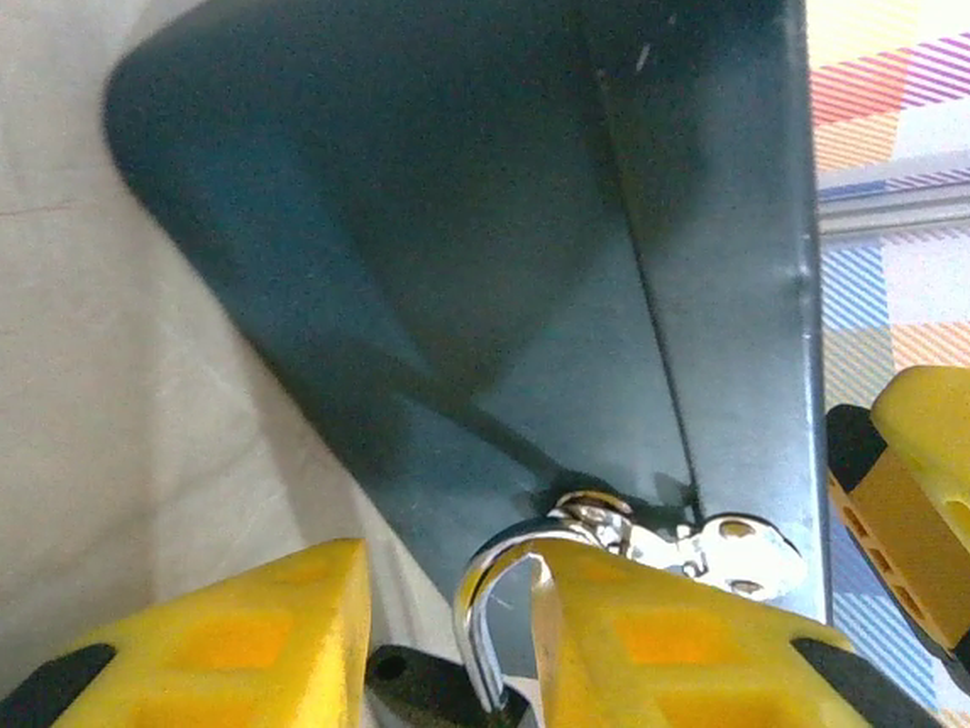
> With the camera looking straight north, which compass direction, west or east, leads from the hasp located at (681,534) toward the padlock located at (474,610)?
west
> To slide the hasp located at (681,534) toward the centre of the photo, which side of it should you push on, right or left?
right
